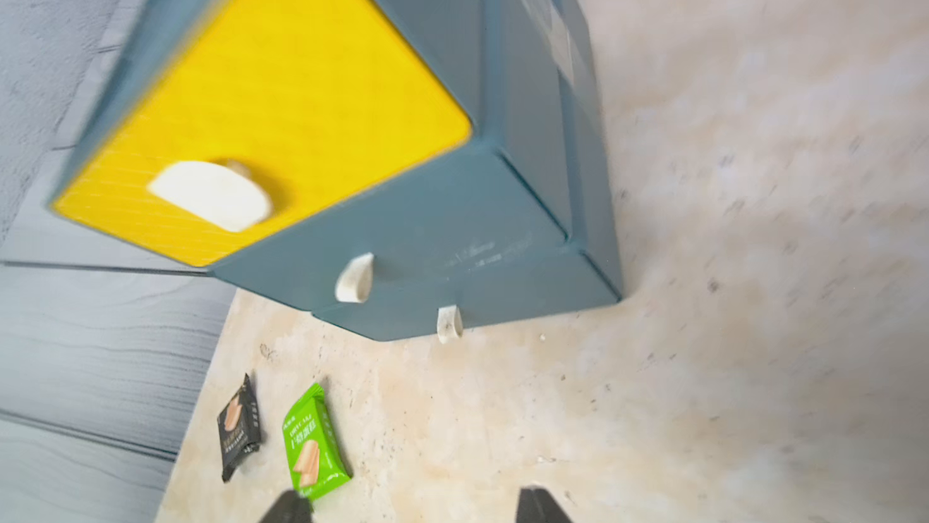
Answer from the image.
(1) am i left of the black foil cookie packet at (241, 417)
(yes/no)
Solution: No.
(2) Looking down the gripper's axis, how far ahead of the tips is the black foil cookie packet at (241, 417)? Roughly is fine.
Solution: 9 in.
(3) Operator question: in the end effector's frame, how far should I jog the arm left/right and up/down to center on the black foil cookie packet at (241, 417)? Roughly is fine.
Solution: 7 in to the left / 9 in down.
